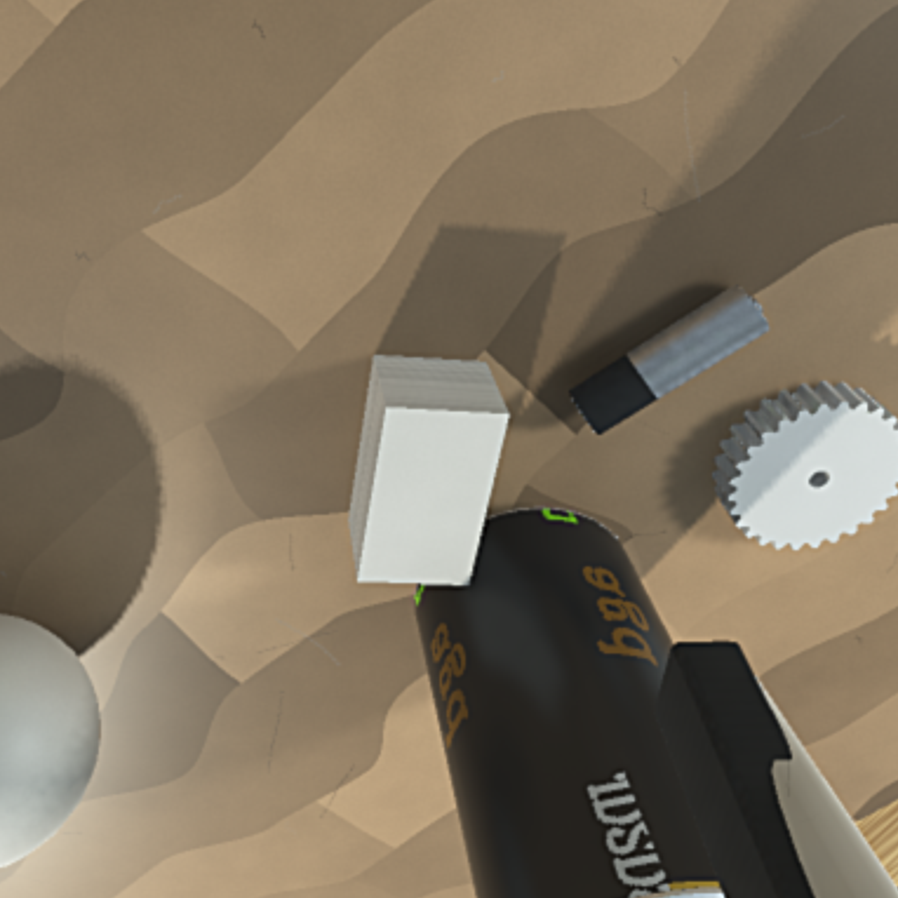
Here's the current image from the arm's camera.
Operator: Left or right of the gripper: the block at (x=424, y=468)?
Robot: right
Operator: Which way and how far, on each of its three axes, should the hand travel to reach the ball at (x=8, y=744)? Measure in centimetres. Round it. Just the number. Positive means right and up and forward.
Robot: -7, -13, +9
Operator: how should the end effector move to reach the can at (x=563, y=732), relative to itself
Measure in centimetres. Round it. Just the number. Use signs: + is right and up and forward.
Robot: +6, -10, +7
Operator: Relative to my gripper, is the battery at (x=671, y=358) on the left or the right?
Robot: right
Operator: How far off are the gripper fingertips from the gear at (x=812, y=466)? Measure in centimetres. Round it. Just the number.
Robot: 22
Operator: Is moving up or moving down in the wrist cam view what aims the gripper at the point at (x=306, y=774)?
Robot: down
